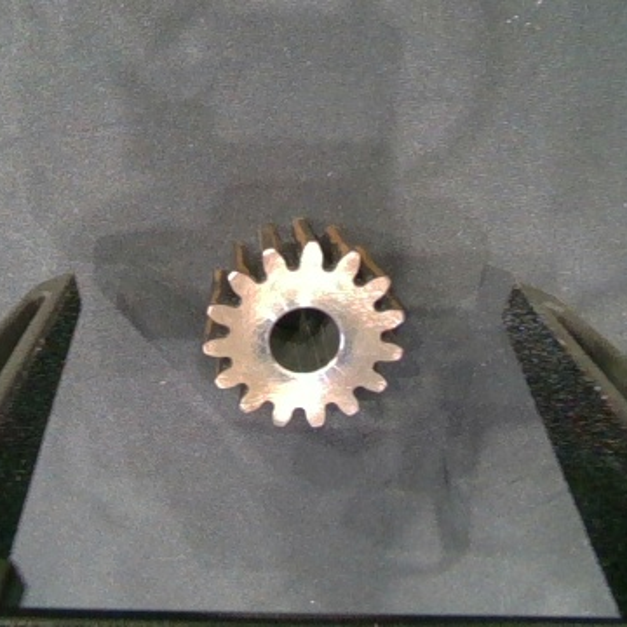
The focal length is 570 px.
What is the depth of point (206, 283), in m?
0.14
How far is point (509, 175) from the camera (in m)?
0.14
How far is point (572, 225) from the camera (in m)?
0.14
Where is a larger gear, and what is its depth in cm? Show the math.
Position in the image: (283, 340)
Opposite edges: (209, 319), (393, 327)
Apparent size = sqrt((393 - 209)^2 + (327 - 319)^2) = 184 px
Actual size: about 4.0 cm
Depth = focal length * actual size / apparent size = 570 * 4.0 / 184 = 12.4 cm
